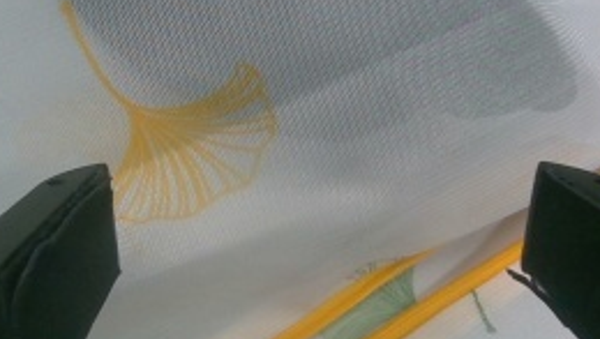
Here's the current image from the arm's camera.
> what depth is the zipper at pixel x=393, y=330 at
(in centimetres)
15.7 cm
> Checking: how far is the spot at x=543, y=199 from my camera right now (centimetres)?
8.8 cm
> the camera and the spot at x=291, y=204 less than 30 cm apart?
Yep
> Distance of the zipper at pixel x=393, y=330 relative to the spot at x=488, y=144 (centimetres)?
8.3 cm
